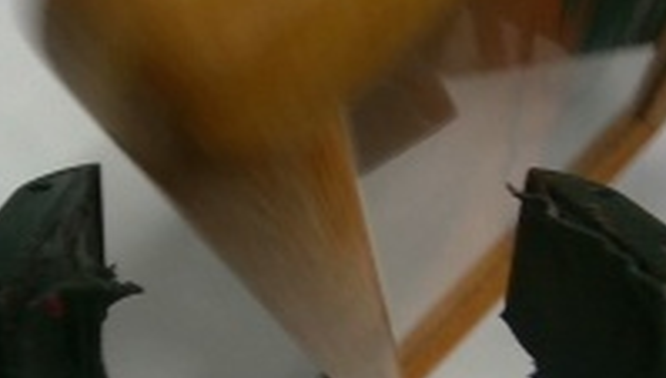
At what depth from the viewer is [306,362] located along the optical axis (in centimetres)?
19.9

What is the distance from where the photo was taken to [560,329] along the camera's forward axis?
0.307 ft

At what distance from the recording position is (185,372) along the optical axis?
0.183 m

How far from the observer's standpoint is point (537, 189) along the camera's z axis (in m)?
0.100

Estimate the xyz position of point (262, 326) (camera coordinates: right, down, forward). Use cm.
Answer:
(-2.0, 3.8, 20.1)

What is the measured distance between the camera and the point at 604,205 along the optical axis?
3.64 inches

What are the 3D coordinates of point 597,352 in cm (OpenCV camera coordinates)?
(3.0, 1.9, 8.6)

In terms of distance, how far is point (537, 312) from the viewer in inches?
3.88

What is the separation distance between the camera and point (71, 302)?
7.9 centimetres

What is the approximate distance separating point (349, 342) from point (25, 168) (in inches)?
4.90

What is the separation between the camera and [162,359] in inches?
7.21

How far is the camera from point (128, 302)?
19.0cm

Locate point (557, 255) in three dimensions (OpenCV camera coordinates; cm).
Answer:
(2.7, 0.8, 9.3)
